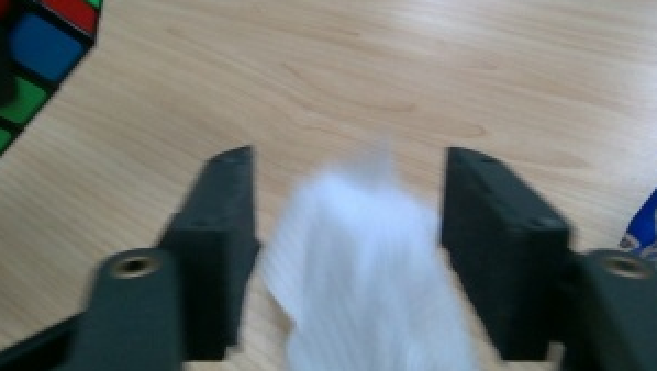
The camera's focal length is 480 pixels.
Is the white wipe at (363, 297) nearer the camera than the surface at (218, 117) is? yep
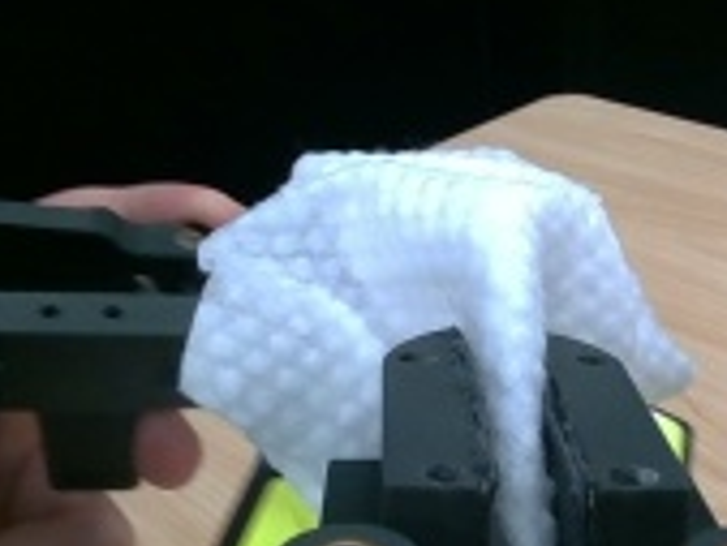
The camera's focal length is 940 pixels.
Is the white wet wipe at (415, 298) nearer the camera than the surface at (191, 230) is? yep
